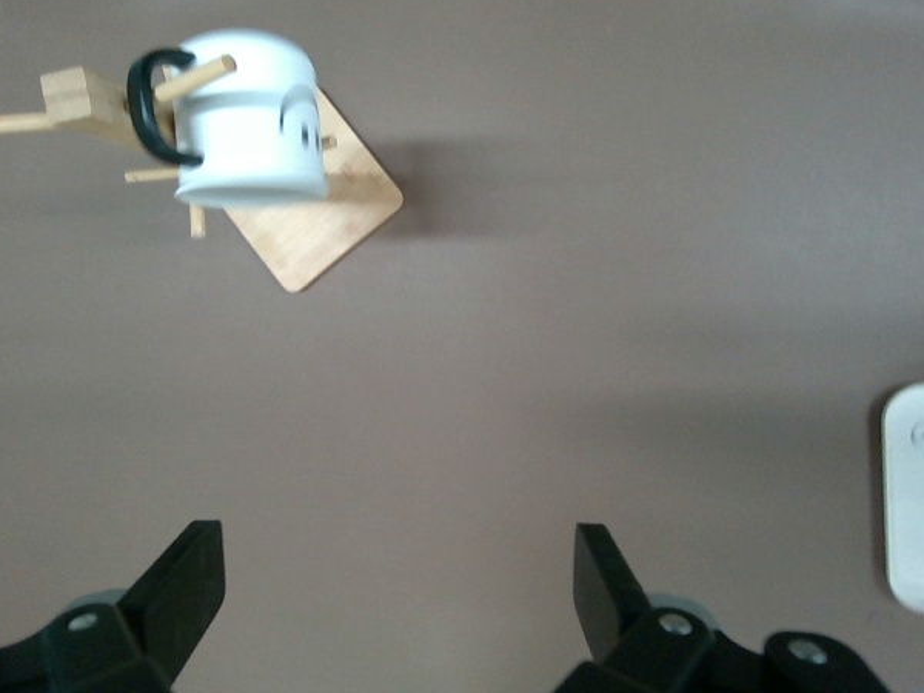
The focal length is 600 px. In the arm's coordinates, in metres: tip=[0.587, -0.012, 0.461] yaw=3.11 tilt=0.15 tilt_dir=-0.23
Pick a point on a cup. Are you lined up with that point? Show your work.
Cup: at (248, 131)
Spot straight below the gripper: (494, 363)
Gap right in the image ≈ -0.116 m
Gap up in the image ≈ 0.164 m
Image right, in the arm's axes = (cos(yaw), sin(yaw)) = (cos(3.11), sin(3.11)) = (-1.000, 0.032)
Image up, in the arm's axes = (-sin(yaw), cos(yaw)) = (-0.032, -1.000)
Move = gap right × image right + gap up × image up = -0.116 × (-1.000, 0.032) + 0.164 × (-0.032, -1.000) = (0.111, -0.168) m
Goal = tip + move = (0.587, -0.012) + (0.111, -0.168) = (0.698, -0.180) m
Distance to move = √(0.111² + (-0.168)²) = 0.201 m
Lined up (within 0.02 m)? 0.201 ≥ 0.02, so no
